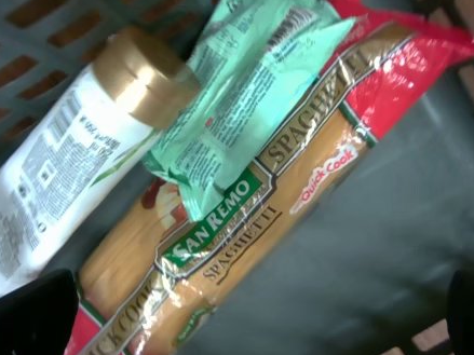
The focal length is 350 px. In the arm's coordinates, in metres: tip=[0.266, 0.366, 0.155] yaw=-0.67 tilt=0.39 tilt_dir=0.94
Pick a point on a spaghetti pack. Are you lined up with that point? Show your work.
Spaghetti pack: pixel (234, 218)
Going straight down, the gripper lands at: (256, 218)
Gap right in the image ≈ -0.011 m
Gap up in the image ≈ 0.000 m
Image right, in the arm's axes = (cos(yaw), sin(yaw)) = (cos(-0.67), sin(-0.67)) = (0.784, -0.621)
Image up, in the arm's axes = (-sin(yaw), cos(yaw)) = (0.621, 0.784)
Move = gap right · image right + gap up · image up = -0.011 · (0.784, -0.621) + 0.000 · (0.621, 0.784) = (-0.009, 0.007) m
New position = tip + move = (0.266, 0.366) + (-0.009, 0.007) = (0.257, 0.373) m
Distance to move = √((-0.009)² + 0.007²) = 0.011 m
Lined up (within 0.02 m)? 0.011 < 0.02, so yes
